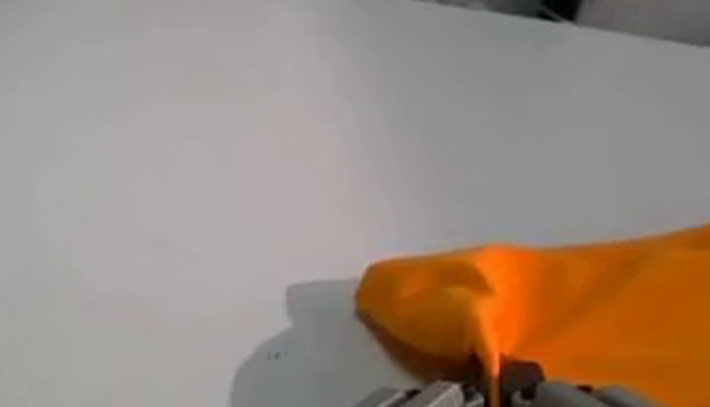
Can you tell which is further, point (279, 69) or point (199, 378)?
point (279, 69)

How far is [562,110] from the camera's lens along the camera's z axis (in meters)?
0.46

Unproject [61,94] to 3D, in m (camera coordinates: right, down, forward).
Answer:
(-0.152, -0.057, 0.365)

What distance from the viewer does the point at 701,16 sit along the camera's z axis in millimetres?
2155

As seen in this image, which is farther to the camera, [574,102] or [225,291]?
[574,102]

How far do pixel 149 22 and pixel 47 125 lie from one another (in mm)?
143

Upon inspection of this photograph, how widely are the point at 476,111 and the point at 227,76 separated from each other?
163mm

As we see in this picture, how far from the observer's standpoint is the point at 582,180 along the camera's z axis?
383mm

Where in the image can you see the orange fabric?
[488, 365]

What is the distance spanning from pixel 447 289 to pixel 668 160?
10.23 inches

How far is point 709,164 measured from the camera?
1.421ft

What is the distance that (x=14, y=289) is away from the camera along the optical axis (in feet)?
0.82

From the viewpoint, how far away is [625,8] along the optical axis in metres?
2.09

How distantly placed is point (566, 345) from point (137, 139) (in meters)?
0.23

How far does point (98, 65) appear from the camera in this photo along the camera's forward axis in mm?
396

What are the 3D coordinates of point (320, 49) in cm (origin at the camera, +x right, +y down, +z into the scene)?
(-2.3, -11.0, 47.2)

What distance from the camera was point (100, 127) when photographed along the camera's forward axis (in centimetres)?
34.5

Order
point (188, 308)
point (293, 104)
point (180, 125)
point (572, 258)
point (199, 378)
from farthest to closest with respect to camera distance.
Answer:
point (293, 104) → point (180, 125) → point (572, 258) → point (188, 308) → point (199, 378)
